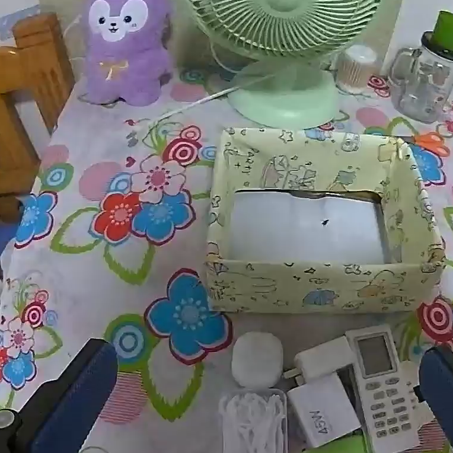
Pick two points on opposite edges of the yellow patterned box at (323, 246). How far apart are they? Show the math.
True size ≈ 17.7 cm
Edge pixels: (322, 312), (327, 133)
Apparent size = √((327 - 322)² + (312 - 133)²) = 179 px
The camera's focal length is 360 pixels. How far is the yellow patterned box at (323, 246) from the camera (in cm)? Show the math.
Distance from the camera = focal length × true size / apparent size = 360 × 17.7 / 179 = 35.6 cm
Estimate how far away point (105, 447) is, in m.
0.263
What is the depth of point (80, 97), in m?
0.511
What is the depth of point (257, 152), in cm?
36.4
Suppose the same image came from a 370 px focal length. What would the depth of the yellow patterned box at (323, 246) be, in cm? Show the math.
Distance from the camera = focal length × true size / apparent size = 370 × 17.7 / 179 = 36.6 cm
